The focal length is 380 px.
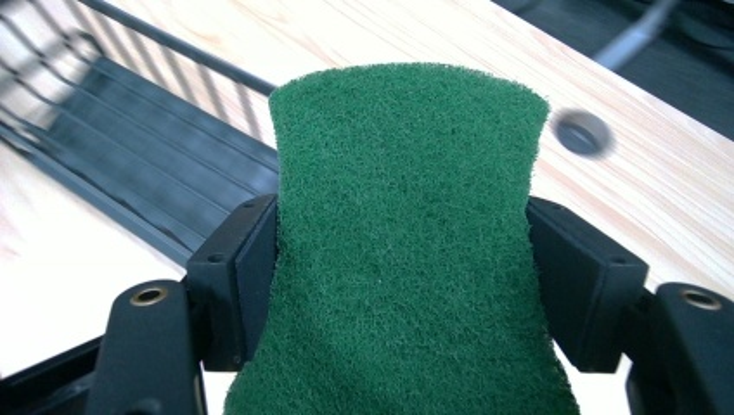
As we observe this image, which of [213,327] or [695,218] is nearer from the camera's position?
[213,327]

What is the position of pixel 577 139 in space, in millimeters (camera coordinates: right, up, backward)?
(176, 57, -313)

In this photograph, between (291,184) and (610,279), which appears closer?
(610,279)

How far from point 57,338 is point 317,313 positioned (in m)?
0.233

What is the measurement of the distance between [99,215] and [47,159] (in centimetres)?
5.5

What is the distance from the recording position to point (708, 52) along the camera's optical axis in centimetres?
135.3

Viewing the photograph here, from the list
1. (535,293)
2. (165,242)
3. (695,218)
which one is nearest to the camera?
(535,293)

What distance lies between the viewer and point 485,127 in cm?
9.3

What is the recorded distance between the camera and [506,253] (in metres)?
0.085

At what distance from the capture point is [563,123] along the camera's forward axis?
12.61 inches

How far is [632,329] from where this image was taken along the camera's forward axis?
6.6 cm

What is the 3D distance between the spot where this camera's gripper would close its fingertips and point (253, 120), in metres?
0.210

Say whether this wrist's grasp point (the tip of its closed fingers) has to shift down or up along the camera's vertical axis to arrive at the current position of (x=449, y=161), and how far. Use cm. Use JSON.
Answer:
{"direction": "up", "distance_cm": 1.7}

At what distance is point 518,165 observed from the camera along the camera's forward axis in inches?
3.59

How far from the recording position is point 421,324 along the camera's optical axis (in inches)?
3.16

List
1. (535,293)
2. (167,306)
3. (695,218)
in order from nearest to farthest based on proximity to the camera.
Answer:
(167,306), (535,293), (695,218)

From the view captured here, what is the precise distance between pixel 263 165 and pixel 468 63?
211mm

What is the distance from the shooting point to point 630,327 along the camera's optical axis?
0.217ft

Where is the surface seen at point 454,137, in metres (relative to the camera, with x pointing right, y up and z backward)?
(0.022, 0.017, -0.092)

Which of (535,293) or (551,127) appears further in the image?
(551,127)

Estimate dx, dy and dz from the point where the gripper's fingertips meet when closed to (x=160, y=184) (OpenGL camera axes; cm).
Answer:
(-15.4, 2.3, -15.2)

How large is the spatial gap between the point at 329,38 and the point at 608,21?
1.515 m

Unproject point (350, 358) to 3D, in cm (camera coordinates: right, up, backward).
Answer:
(-0.3, -3.2, -7.9)

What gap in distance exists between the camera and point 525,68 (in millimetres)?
347

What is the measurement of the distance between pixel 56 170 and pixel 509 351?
1.032ft

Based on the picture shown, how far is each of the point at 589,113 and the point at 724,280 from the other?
15.9 cm

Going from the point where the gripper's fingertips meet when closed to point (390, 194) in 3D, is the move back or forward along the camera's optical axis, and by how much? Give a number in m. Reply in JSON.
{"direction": "back", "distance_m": 0.023}
